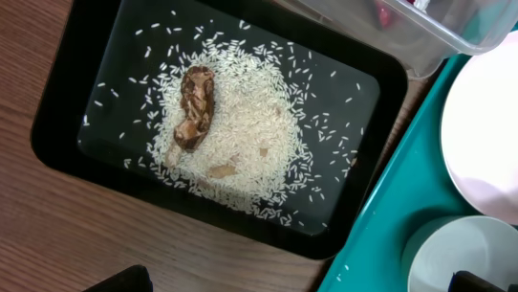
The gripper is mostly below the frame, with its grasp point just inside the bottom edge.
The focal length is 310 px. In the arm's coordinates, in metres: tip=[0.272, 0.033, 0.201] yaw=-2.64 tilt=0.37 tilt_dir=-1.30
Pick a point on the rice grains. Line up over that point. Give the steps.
Rice grains: at (257, 144)
Spot straight below the gripper: (280, 188)
Offset right in the picture: about -0.021 m
Offset up in the picture: about 0.042 m
Picture right, in the arm's axes = (cos(yaw), sin(yaw)) = (cos(-2.64), sin(-2.64)) = (-0.877, -0.481)
Picture up, in the arm's axes = (-sin(yaw), cos(yaw)) = (0.481, -0.877)
Move = offset right * picture right + offset up * picture up = -0.021 * (-0.877, -0.481) + 0.042 * (0.481, -0.877) = (0.039, -0.027) m
Goal = tip + move = (0.272, 0.033) + (0.039, -0.027) = (0.311, 0.006) m
Length of the move = sqrt(0.039^2 + (-0.027)^2) = 0.047 m
Lined up before moving (within 0.02 m)? 0.047 >= 0.02, so no
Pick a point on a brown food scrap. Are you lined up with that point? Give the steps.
Brown food scrap: at (193, 105)
Spot straight below the gripper: (280, 188)
Offset right in the picture: about -0.074 m
Offset up in the picture: about 0.074 m
Picture right, in the arm's axes = (cos(yaw), sin(yaw)) = (cos(-2.64), sin(-2.64)) = (-0.877, -0.481)
Picture up, in the arm's axes = (-sin(yaw), cos(yaw)) = (0.481, -0.877)
Move = offset right * picture right + offset up * picture up = -0.074 * (-0.877, -0.481) + 0.074 * (0.481, -0.877) = (0.100, -0.029) m
Goal = tip + move = (0.272, 0.033) + (0.100, -0.029) = (0.372, 0.004) m
Length of the move = sqrt(0.100^2 + (-0.029)^2) = 0.104 m
Lined up (within 0.02 m)? 0.104 >= 0.02, so no
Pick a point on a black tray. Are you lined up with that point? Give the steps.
Black tray: at (60, 105)
Spot straight below the gripper: (280, 188)
Offset right in the picture: about -0.183 m
Offset up in the picture: about 0.073 m
Picture right, in the arm's axes = (cos(yaw), sin(yaw)) = (cos(-2.64), sin(-2.64)) = (-0.877, -0.481)
Picture up, in the arm's axes = (-sin(yaw), cos(yaw)) = (0.481, -0.877)
Move = offset right * picture right + offset up * picture up = -0.183 * (-0.877, -0.481) + 0.073 * (0.481, -0.877) = (0.196, 0.024) m
Goal = tip + move = (0.272, 0.033) + (0.196, 0.024) = (0.468, 0.057) m
Length of the move = sqrt(0.196^2 + 0.024^2) = 0.197 m
Lined up (within 0.02 m)? 0.197 >= 0.02, so no
